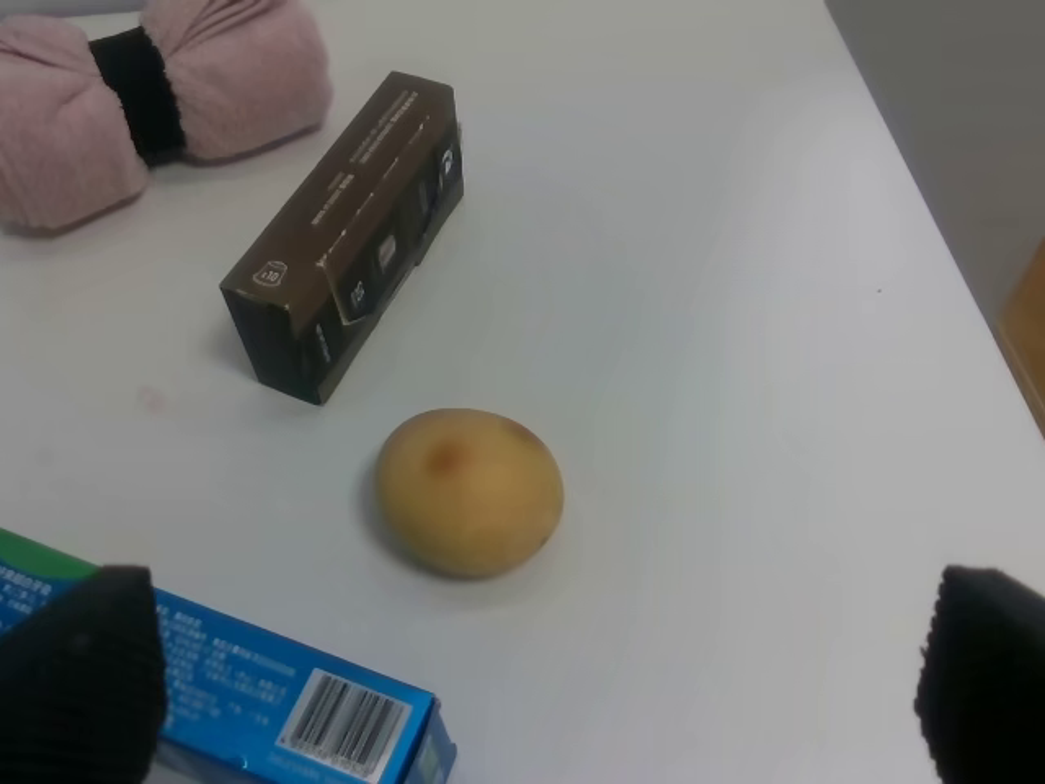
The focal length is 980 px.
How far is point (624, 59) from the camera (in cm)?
59.2
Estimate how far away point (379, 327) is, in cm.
47.4
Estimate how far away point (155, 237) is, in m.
0.51
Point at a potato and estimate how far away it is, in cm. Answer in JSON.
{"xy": [469, 485], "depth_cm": 36.1}
